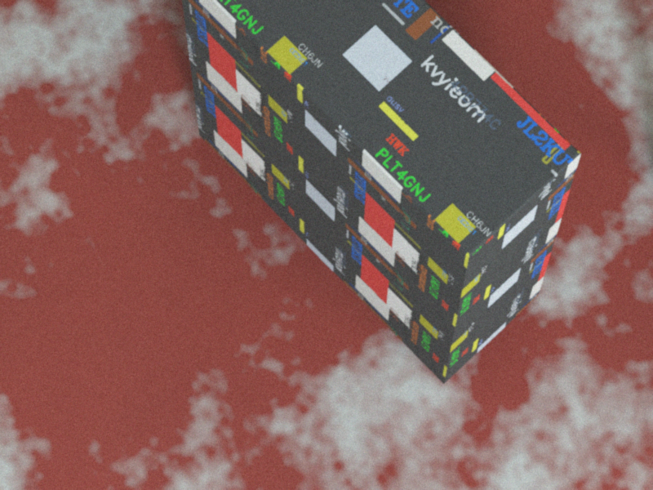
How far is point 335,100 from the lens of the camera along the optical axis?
1067 millimetres

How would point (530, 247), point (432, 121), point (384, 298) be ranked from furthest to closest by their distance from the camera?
point (384, 298) > point (530, 247) > point (432, 121)

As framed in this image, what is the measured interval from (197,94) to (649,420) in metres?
0.248

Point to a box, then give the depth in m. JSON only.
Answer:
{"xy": [387, 158], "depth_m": 1.061}

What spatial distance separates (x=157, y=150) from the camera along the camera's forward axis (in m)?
1.286

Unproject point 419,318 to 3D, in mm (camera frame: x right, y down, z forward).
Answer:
(40, 31, 1197)

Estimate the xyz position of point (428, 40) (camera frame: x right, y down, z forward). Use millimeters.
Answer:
(39, -78, 1073)

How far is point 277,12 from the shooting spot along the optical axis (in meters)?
1.076

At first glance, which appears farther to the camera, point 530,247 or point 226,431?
point 226,431

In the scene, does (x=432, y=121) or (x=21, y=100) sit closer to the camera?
(x=432, y=121)

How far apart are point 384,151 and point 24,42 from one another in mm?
294

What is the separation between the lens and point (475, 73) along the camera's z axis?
1070mm

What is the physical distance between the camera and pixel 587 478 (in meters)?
1.246

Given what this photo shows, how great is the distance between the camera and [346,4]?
1077mm

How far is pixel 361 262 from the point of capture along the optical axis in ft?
3.965

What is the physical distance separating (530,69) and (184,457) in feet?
0.789

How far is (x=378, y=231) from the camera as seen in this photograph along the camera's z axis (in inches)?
44.86

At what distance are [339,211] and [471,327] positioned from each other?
0.077m
